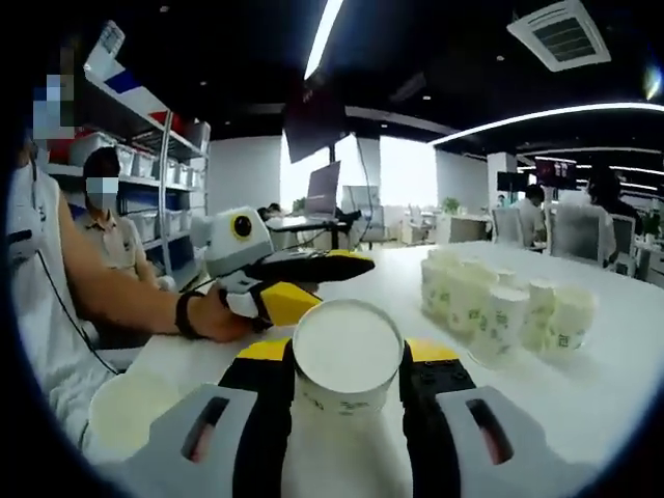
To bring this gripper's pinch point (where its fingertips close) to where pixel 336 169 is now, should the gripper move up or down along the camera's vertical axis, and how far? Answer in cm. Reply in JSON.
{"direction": "up", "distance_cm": 34.8}

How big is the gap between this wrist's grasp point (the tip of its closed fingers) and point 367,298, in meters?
0.29

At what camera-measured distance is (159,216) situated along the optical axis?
1.52 m

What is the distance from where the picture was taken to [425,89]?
9.302ft

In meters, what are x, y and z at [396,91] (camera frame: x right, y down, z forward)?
(0.905, -2.568, 3.080)

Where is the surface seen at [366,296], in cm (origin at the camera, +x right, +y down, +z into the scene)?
(4.4, 10.7, 41.7)

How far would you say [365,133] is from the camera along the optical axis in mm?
4944

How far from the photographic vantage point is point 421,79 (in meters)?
2.56

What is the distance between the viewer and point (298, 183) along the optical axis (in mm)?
4667

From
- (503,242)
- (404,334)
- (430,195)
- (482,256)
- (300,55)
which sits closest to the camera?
(404,334)

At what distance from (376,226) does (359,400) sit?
10.635 feet

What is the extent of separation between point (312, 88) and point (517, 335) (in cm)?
100.9

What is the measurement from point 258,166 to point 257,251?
16.065 ft

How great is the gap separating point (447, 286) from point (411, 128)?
555.5cm

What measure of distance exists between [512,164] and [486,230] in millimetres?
3130

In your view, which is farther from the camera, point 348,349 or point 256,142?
point 256,142

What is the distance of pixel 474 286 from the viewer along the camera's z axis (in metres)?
0.23

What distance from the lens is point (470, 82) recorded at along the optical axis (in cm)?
227.4

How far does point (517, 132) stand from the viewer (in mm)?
3408

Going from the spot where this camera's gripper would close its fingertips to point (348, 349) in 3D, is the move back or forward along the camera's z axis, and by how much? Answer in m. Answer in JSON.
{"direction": "back", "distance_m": 0.037}

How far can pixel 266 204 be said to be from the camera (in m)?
4.57

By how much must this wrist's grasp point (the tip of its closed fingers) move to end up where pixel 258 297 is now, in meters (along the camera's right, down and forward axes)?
(-0.075, -0.013, 0.025)

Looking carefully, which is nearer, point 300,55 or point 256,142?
point 300,55

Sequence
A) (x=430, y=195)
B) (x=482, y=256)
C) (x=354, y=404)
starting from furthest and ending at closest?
1. (x=430, y=195)
2. (x=482, y=256)
3. (x=354, y=404)

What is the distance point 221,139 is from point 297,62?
9.905 ft

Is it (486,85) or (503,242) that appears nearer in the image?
(503,242)

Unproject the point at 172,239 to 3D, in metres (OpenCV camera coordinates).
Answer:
(-1.809, -0.019, 1.804)
